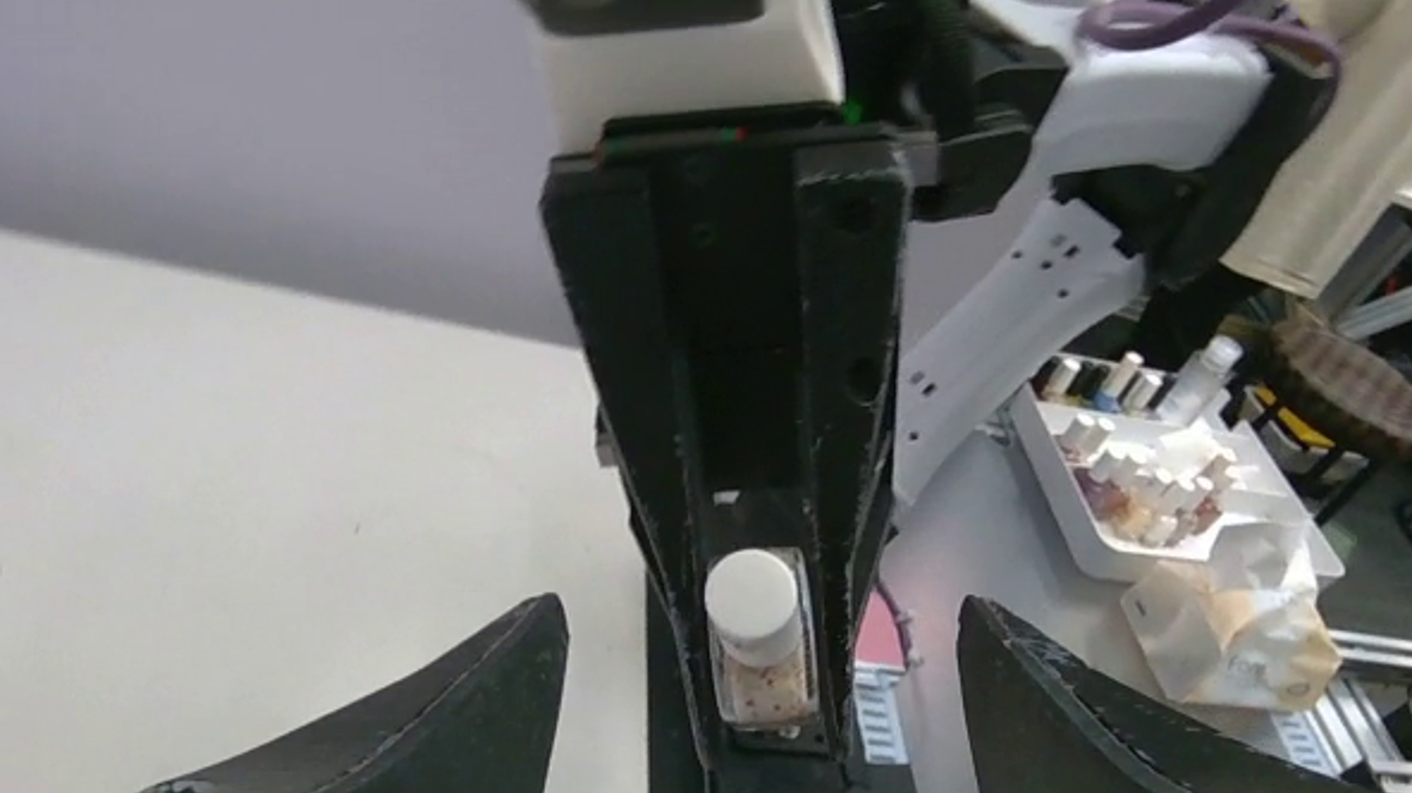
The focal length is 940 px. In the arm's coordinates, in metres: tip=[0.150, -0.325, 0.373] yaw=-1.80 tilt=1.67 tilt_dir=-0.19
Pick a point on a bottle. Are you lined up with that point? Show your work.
Bottle: pixel (765, 677)
Spot straight below the gripper: (743, 646)
Offset right in the picture ≈ 0.013 m
Offset up in the picture ≈ 0.012 m (as if seen from straight overhead; perspective puts the point's pixel below the landing spot)
Picture right, in the arm's axes = (cos(yaw), sin(yaw)) = (cos(-1.80), sin(-1.80)) = (-0.227, -0.974)
Picture up, in the arm's axes = (-sin(yaw), cos(yaw)) = (0.974, -0.227)
Move = offset right × picture right + offset up × picture up = 0.013 × (-0.227, -0.974) + 0.012 × (0.974, -0.227) = (0.009, -0.015) m
Target = tip + move = (0.150, -0.325) + (0.009, -0.015) = (0.159, -0.340) m
Length of the move = √(0.009² + (-0.015)²) = 0.017 m
Lined up (within 0.02 m)? 0.017 < 0.02, so yes
